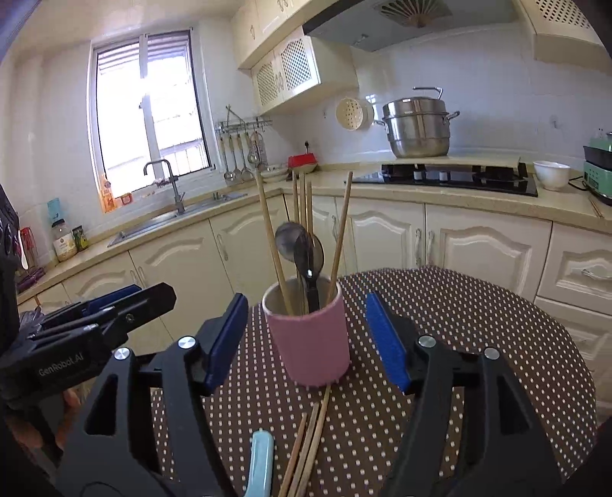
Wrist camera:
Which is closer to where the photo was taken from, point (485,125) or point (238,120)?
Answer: point (485,125)
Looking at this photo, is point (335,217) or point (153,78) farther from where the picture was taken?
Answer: point (153,78)
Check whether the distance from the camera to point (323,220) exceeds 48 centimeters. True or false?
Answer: true
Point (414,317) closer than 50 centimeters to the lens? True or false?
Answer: true
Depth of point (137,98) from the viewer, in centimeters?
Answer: approximately 115.8 centimeters
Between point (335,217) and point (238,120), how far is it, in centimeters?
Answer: approximately 116.6 centimeters
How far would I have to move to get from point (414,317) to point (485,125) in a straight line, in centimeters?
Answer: approximately 104.0 centimeters
